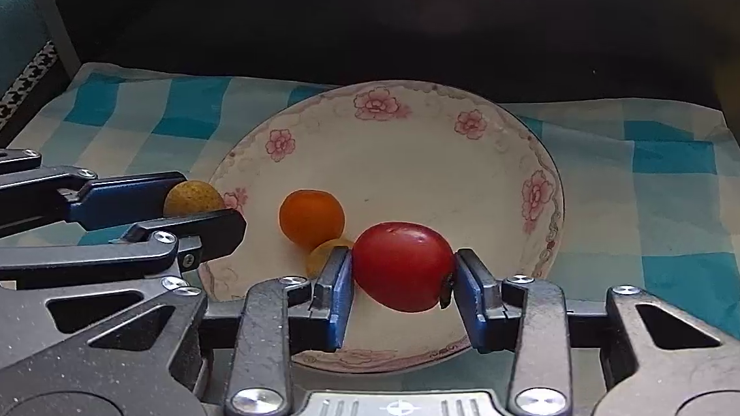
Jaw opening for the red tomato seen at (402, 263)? 2.7 centimeters.
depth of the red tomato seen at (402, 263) 12.9 centimeters.
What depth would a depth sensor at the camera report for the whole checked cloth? 23.8 centimeters.
